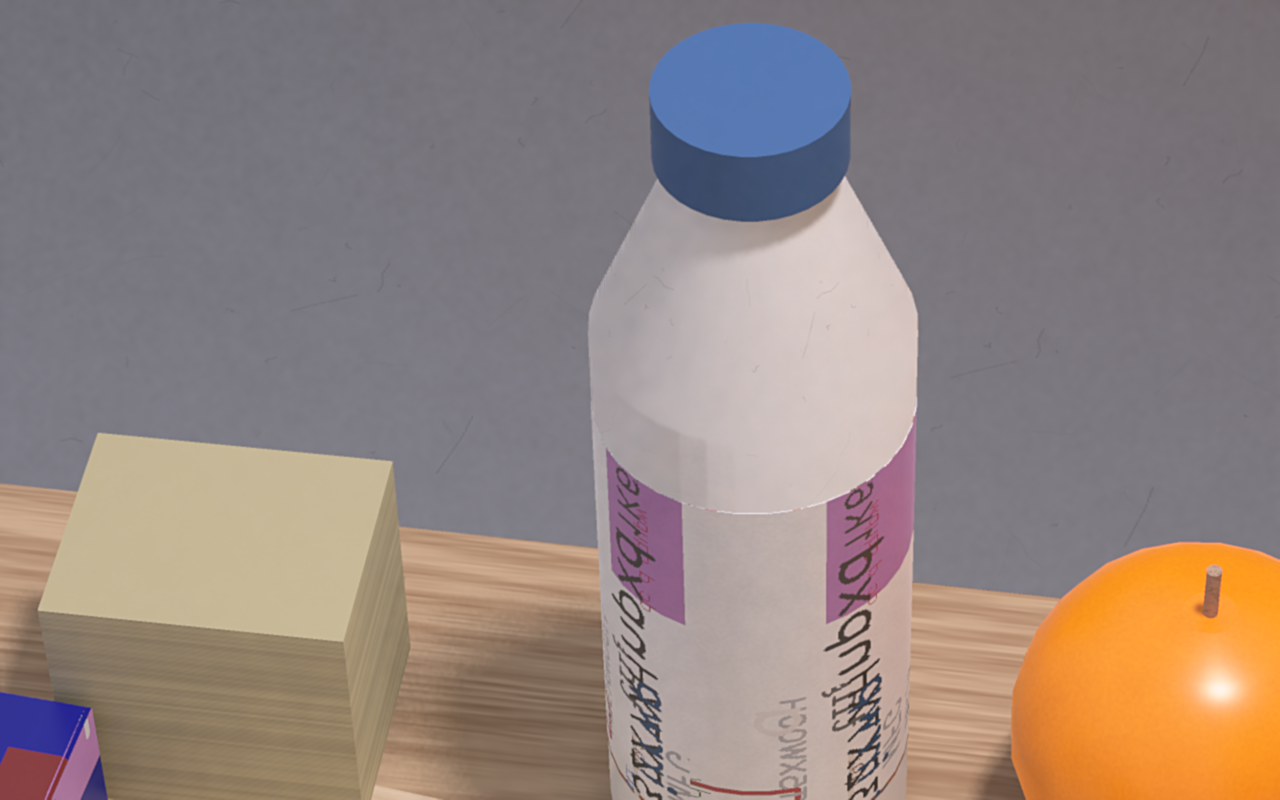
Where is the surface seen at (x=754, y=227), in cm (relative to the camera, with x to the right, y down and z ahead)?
(1.7, -2.6, 65.7)

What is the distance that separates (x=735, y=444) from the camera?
0.672 meters

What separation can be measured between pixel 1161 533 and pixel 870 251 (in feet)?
4.015

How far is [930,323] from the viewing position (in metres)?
1.973

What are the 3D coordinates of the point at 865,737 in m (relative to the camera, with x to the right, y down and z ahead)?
(0.037, 0.056, 0.731)

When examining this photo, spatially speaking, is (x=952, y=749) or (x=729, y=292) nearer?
(x=729, y=292)

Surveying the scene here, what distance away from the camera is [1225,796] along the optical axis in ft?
2.317

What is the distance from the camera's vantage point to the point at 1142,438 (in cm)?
192.0

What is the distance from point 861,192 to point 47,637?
1317mm

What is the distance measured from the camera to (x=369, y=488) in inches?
29.67

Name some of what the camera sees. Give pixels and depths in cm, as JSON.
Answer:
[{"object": "block", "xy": [230, 619], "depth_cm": 73.3}]

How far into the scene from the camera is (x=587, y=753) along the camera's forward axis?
30.58 inches

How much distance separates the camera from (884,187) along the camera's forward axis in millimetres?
2037

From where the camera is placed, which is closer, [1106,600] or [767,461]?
[767,461]

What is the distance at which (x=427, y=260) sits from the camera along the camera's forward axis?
2011 millimetres

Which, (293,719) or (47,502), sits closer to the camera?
(293,719)

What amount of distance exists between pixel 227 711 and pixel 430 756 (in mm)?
46

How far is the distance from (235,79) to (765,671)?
56.04 inches
